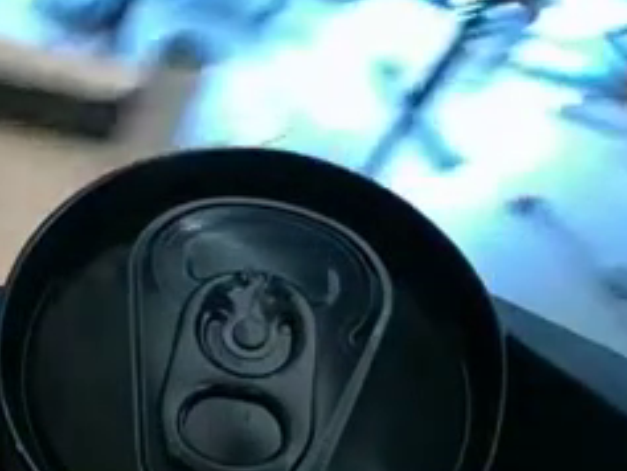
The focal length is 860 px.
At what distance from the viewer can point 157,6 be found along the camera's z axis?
10.562 ft

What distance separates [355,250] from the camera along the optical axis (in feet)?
0.34

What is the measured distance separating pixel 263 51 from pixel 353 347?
342.4cm

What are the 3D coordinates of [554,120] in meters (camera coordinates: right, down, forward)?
(1.189, -0.591, 4.562)

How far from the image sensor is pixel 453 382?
9.7 cm

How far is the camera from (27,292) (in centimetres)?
9.1

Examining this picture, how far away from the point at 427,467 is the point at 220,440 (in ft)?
0.07

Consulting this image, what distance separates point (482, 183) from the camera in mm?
3528

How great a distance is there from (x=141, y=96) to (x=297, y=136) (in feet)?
7.40

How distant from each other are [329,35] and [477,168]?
0.91m

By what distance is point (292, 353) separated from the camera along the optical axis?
9.2cm

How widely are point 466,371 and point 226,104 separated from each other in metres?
2.88

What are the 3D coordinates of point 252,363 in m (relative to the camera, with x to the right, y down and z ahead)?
(-0.007, 0.013, 0.090)

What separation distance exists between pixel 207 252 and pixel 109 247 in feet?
0.04

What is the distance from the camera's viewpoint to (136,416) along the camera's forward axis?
8.6 centimetres

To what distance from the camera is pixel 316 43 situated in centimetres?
375.4

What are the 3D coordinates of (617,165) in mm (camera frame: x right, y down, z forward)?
(1464, -355, 4491)

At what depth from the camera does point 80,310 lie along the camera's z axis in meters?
0.09
